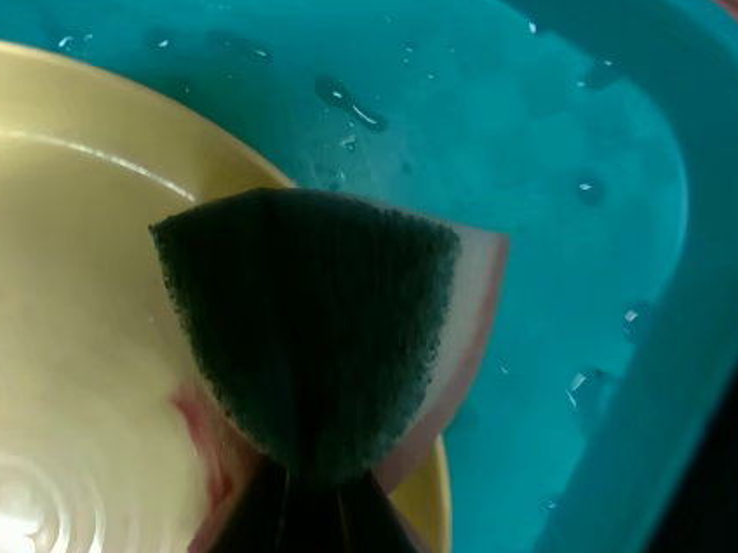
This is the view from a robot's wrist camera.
<question>Could you estimate how far the spot at pixel (486,167) is from the camera? A rough figure will do.</question>
<answer>13 cm</answer>
<question>Let me check the distance from the spot at pixel (495,287) to the spot at pixel (486,167). A rough figure will do.</question>
<answer>3 cm</answer>
<question>Depth check: which is nearer the camera, the spot at pixel (6,206) or the spot at pixel (512,246)?</question>
<answer>The spot at pixel (6,206)</answer>
<question>Give me the depth of the spot at pixel (87,33). A rough figure will do.</question>
<answer>11 cm</answer>
